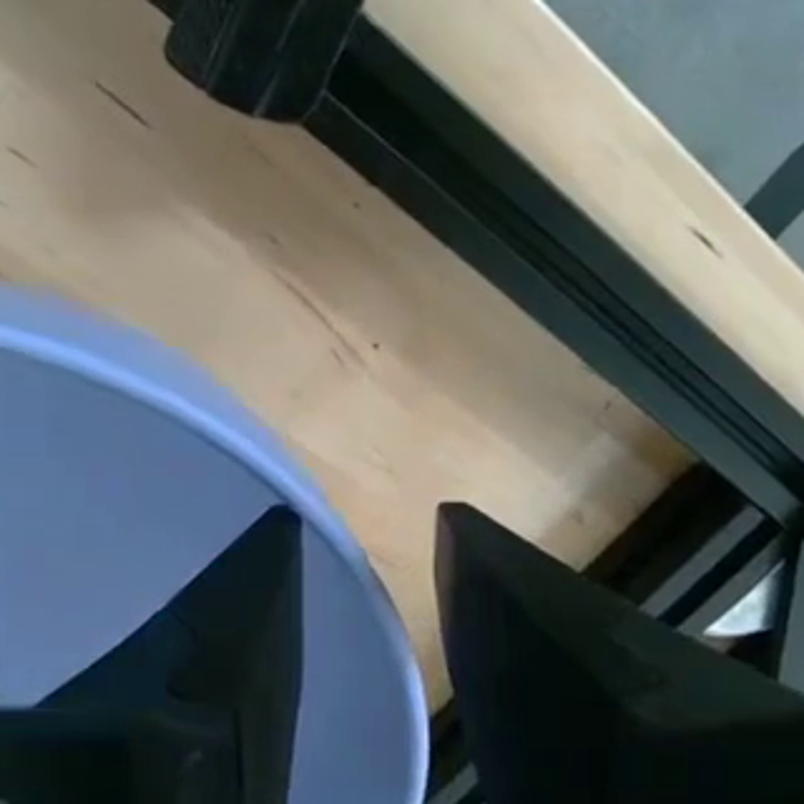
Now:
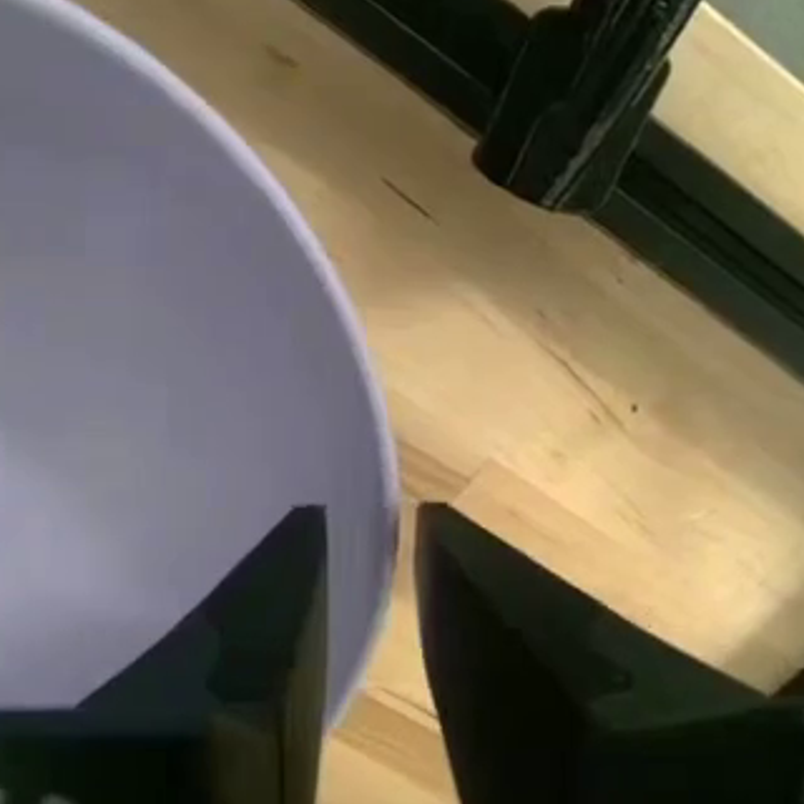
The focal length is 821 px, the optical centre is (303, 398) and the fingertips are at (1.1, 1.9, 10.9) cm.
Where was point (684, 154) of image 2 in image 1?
[406, 66]
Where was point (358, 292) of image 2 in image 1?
[68, 208]
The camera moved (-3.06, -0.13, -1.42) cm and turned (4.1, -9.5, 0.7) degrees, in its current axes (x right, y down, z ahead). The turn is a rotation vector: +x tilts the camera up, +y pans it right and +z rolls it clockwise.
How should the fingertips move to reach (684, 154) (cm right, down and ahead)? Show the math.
Match in image 1: (406, 66)
Lens distortion: small
Corrected for the turn = (406, 66) rotated by (-4.1, 9.5, -0.7) degrees = (540, 120)
Parallax in x = 540 - 684 = -144 px
Pixels from centre = 540 - 303 = 237 px
Depth = (focal length * move right - pixels from centre * move ahead) / parallax = (821 * (-3.06) - 237 * (-1.42)) / (-144) = (-2512.26 - (-336.54)) / (-144) = -2175.72 / (-144) = 15.1 cm
Right of the camera = (x - centre x) * depth / focal length = (684 - 303) * 15.1 / 821 = 7.0 cm
Down from the camera = (y - centre y) * depth / focal length = (154 - 398) * 15.1 / 821 = -4.5 cm
From the fingertips = (right, down, depth) - fingertips = (7.0, -4.5, 15.1) - (1.1, 1.9, 10.9) = (5.9, -6.4, 4.2) cm
Between the fingers? no
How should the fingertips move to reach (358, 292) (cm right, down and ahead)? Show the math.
Match in image 1: (68, 208)
Lens distortion: small
Corrected for the turn = (68, 208) rotated by (-4.1, 9.5, -0.7) degrees = (210, 276)
Parallax in x = 210 - 358 = -148 px
Pixels from centre = 210 - 303 = -93 px
Depth = (focal length * move right - pixels from centre * move ahead) / parallax = (821 * (-3.06) - (-93) * (-1.42)) / (-148) = (-2512.26 - 132.06) / (-148) = -2644.32 / (-148) = 17.9 cm
Right of the camera = (x - centre x) * depth / focal length = (358 - 303) * 17.9 / 821 = 1.2 cm
Down from the camera = (y - centre y) * depth / focal length = (292 - 398) * 17.9 / 821 = -2.3 cm
From the fingertips = (right, down, depth) - fingertips = (1.2, -2.3, 17.9) - (1.1, 1.9, 10.9) = (0.1, -4.2, 7.0) cm
Between the fingers? no
